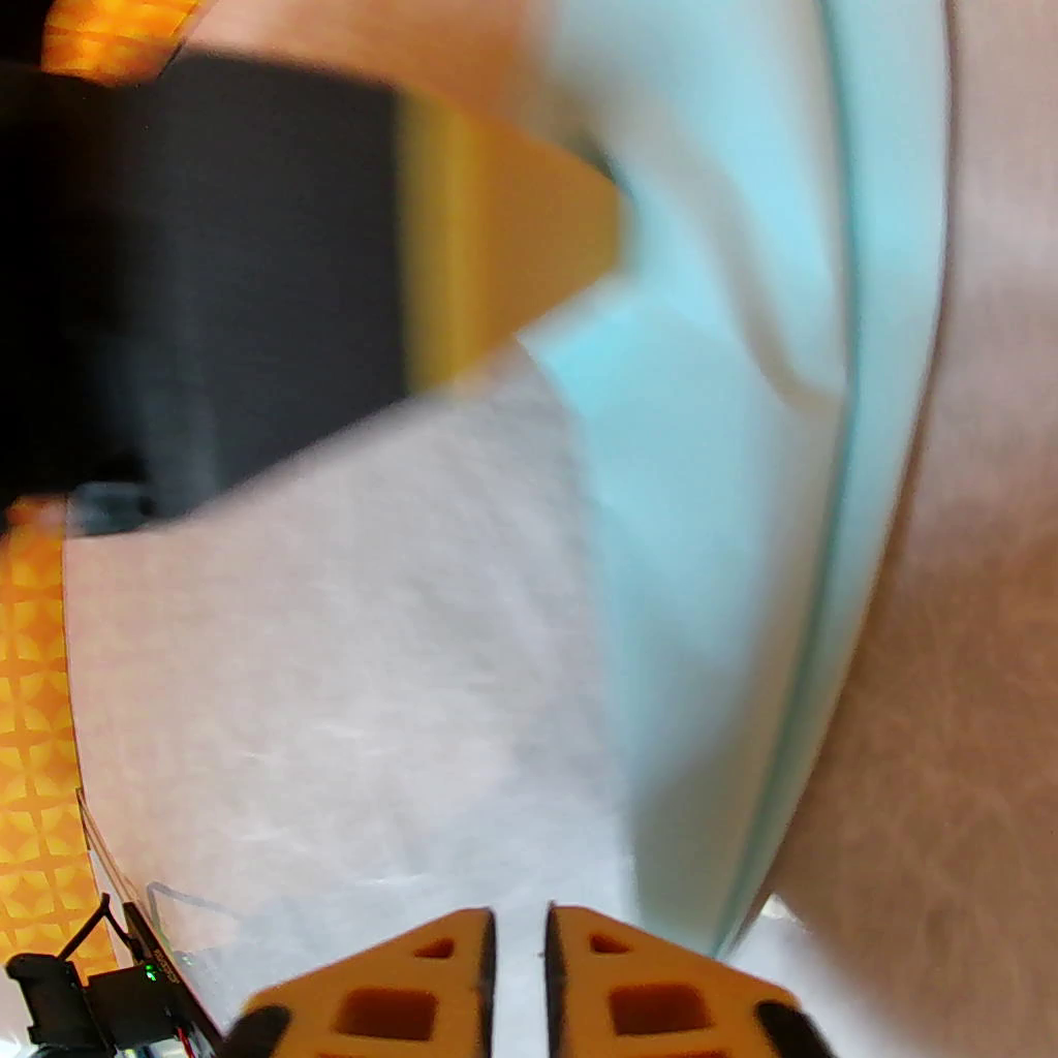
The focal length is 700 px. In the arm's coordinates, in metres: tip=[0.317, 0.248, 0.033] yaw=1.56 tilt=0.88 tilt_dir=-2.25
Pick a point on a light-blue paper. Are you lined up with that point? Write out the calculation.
Light-blue paper: pixel (741, 380)
Going straight down, the gripper lands at: (632, 853)
Gap right in the image ≈ 0.022 m
Gap up in the image ≈ 0.076 m
Image right, in the arm's axes = (cos(yaw), sin(yaw)) = (cos(1.56), sin(1.56)) = (0.011, 1.000)
Image up, in the arm's axes = (-sin(yaw), cos(yaw)) = (-1.000, 0.011)
Move = gap right × image right + gap up × image up = 0.022 × (0.011, 1.000) + 0.076 × (-1.000, 0.011) = (-0.076, 0.023) m
New position = tip + move = (0.317, 0.248) + (-0.076, 0.023) = (0.241, 0.271) m
Length of the move = √((-0.076)² + 0.023²) = 0.079 m
Lined up (within 0.02 m)? 0.079 ≥ 0.02, so no
